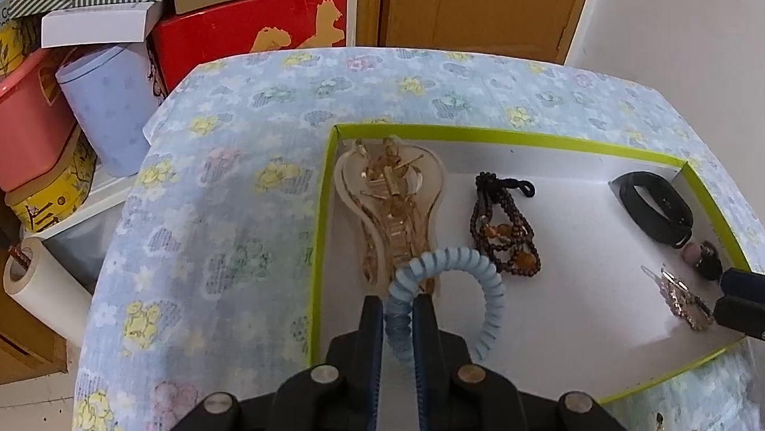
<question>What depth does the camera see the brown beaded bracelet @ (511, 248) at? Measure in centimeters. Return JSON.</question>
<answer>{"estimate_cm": 17.0}</answer>
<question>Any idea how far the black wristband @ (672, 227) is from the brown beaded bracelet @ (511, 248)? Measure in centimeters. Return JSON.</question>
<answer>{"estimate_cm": 13.0}</answer>
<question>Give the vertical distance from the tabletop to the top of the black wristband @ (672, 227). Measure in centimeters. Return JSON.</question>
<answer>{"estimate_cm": 1.9}</answer>
